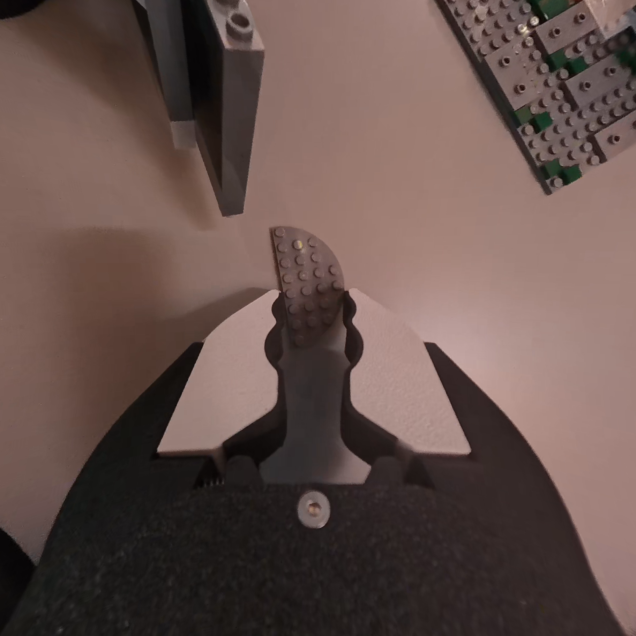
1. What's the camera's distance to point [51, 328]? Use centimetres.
Roughly 14.1 centimetres.
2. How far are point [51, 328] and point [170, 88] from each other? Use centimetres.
About 13.1 centimetres.
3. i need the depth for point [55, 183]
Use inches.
It's 5.5 inches away.
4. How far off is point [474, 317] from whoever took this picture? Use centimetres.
It's about 15.6 centimetres away.
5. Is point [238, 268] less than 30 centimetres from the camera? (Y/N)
Y.
